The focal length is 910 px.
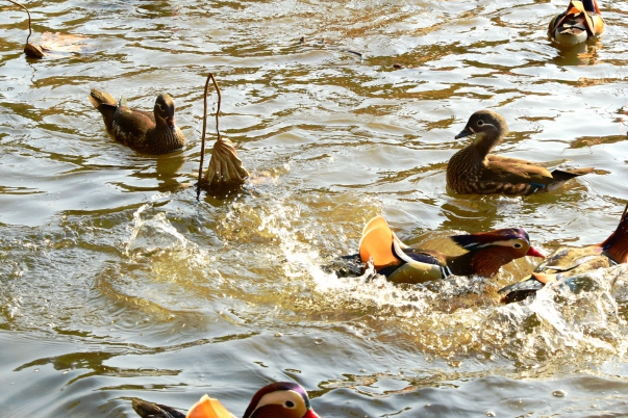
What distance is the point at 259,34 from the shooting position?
10.3 meters

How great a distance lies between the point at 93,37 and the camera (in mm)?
10233

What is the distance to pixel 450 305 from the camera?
5.64 meters

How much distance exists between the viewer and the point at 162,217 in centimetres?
656

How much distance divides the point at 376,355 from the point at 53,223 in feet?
8.78

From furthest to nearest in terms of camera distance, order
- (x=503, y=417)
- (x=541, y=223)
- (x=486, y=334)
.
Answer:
(x=541, y=223)
(x=486, y=334)
(x=503, y=417)

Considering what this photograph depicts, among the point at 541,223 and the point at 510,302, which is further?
the point at 541,223

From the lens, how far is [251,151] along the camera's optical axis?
7.68 meters

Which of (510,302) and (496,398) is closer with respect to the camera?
(496,398)

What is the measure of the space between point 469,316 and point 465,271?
0.47 m

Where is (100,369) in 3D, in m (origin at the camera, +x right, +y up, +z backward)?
(-1.11, -0.84, -4.80)

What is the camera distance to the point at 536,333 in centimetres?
526

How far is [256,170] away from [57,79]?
2.95m

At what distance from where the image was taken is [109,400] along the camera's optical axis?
452 cm

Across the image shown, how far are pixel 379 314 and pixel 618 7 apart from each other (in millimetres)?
7319

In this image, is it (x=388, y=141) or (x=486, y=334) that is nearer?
(x=486, y=334)

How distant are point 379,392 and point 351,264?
4.12 ft

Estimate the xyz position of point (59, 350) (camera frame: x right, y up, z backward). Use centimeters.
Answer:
(-137, -77, -497)

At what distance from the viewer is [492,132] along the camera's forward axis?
23.6ft

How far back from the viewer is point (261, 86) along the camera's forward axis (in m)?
8.98

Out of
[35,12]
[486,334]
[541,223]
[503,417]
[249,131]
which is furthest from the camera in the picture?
[35,12]

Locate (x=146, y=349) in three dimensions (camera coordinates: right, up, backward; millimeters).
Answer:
(-914, -770, -5008)

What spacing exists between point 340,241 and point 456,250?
34.3 inches
